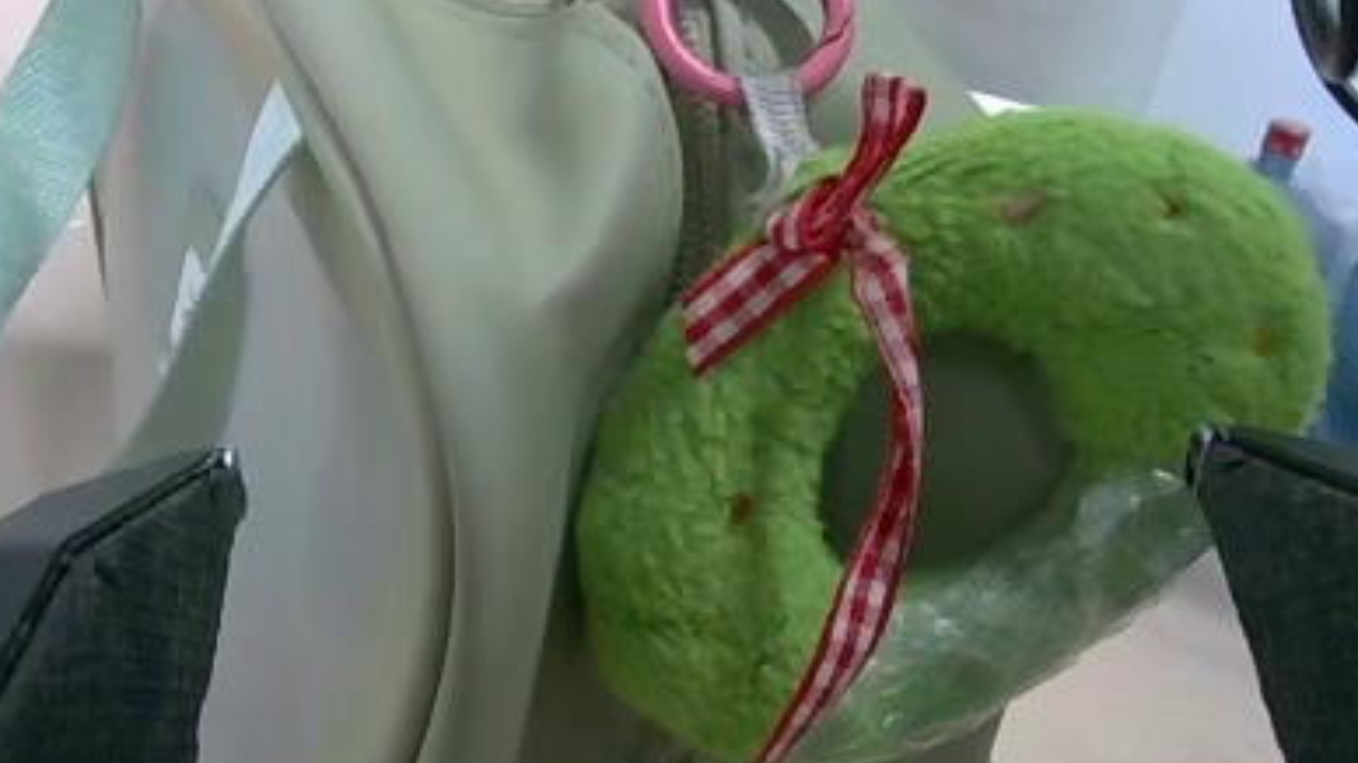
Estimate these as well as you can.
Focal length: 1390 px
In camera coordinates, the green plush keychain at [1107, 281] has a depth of 12.7 centimetres.
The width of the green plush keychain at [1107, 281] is 5.3 centimetres.
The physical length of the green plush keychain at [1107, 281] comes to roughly 7.6 centimetres.
